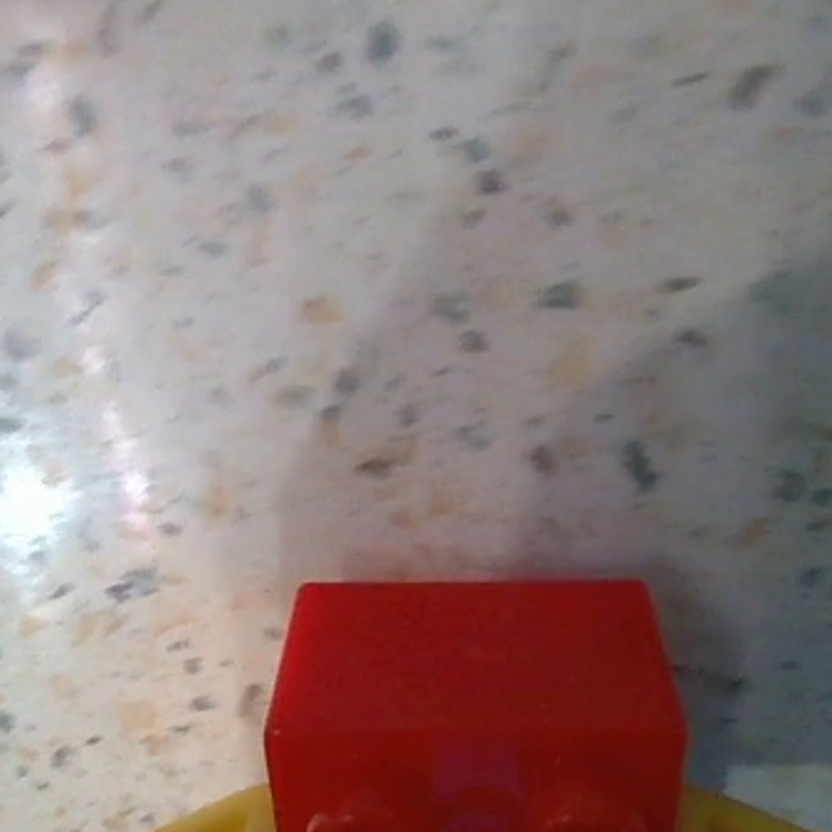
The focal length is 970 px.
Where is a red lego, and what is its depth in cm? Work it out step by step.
Location: (475, 744)
Edge pixels: (277, 823), (672, 823)
Span in pixels = 672 - 277 = 395 px
Real span ~ 3.1 cm
Depth = focal length * real span / span in pixels = 970 * 3.1 / 395 = 7.6 cm
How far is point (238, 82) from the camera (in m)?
0.077
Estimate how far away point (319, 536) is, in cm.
9.3
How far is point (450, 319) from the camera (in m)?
0.085
